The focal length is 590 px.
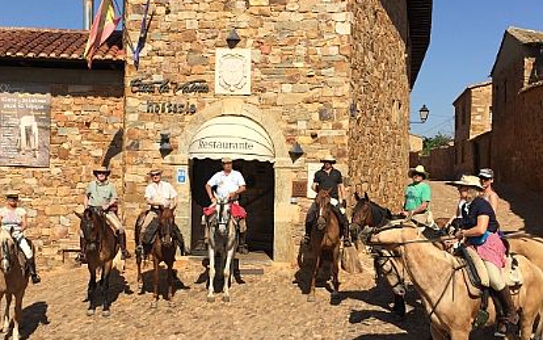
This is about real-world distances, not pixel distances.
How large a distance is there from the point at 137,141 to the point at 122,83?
5.91ft

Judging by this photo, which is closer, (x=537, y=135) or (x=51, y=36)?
(x=51, y=36)

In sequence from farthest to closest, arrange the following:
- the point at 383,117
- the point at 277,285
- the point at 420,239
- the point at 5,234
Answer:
the point at 383,117, the point at 277,285, the point at 5,234, the point at 420,239

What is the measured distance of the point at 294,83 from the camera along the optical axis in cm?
1240

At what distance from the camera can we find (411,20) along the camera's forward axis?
21.5m

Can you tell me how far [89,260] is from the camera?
940 centimetres

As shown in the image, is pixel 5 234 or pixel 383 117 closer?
pixel 5 234

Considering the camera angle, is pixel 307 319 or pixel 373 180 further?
pixel 373 180

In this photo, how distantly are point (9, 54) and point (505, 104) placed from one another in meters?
19.1

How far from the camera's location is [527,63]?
864 inches

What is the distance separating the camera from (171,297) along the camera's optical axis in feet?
33.5

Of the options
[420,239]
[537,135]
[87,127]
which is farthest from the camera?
[537,135]

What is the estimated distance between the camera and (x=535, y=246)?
7.68 metres

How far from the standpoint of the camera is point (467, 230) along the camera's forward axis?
6.26m

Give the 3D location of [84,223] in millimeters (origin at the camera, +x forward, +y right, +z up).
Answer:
(8936, -2856, -822)

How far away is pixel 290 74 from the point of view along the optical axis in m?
12.4

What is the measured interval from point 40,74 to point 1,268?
6590 millimetres

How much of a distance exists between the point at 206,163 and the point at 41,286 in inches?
189

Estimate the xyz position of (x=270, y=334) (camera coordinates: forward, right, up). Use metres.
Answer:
(8.67, -0.01, -2.39)

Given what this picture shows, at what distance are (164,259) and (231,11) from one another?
5.56m

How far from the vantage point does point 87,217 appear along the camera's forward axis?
8969 mm

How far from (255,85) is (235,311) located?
4.93 metres

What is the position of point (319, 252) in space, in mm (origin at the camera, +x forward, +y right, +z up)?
(10275, 817, -1419)
